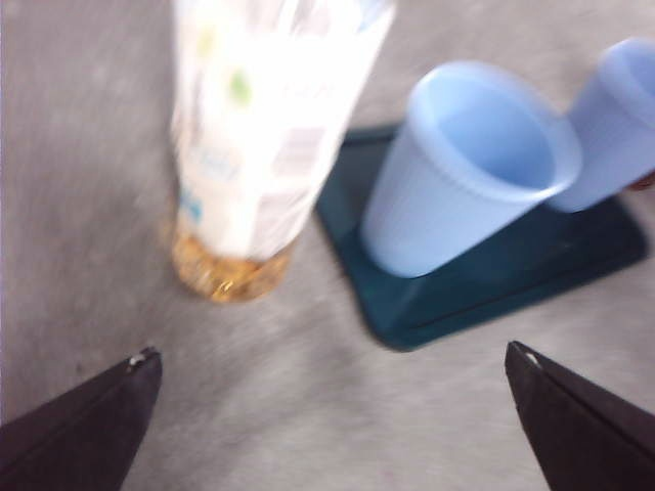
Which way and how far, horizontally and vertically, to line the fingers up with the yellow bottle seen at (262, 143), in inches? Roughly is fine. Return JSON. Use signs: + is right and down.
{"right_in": -1, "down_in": -2}
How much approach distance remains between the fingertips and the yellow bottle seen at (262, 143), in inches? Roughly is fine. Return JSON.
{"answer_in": 2}
